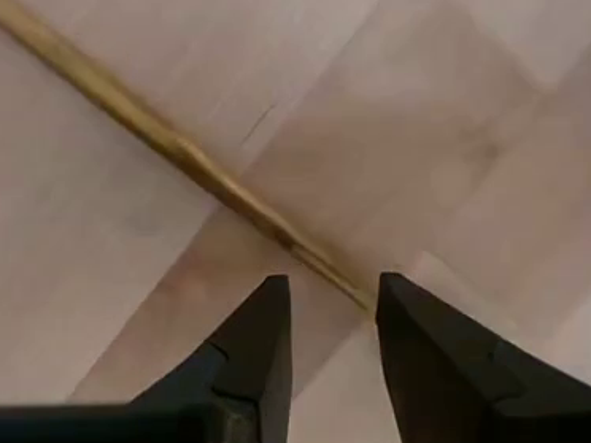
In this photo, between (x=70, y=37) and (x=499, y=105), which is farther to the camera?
(x=499, y=105)

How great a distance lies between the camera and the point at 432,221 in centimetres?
13.1

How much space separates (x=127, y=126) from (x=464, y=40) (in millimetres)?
80

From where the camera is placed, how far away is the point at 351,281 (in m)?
0.131

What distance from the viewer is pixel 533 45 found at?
0.410 feet

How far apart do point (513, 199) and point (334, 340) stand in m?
0.059

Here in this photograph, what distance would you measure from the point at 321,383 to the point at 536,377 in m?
0.079

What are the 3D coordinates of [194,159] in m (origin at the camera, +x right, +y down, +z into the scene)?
(-0.023, -0.014, 0.116)

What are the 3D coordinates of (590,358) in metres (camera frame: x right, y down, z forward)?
(0.084, 0.039, 0.150)

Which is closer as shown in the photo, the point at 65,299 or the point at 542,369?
the point at 542,369

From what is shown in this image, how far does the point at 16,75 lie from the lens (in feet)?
0.347

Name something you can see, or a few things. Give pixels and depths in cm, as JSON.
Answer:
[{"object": "gold utensil", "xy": [135, 123], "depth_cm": 11.2}]

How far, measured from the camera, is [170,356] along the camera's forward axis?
0.127m

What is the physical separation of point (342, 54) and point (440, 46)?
0.078 ft

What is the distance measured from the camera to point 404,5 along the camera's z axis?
11.7 centimetres

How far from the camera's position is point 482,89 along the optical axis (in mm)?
125

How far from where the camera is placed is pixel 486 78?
0.125m

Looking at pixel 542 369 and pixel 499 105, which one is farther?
pixel 499 105
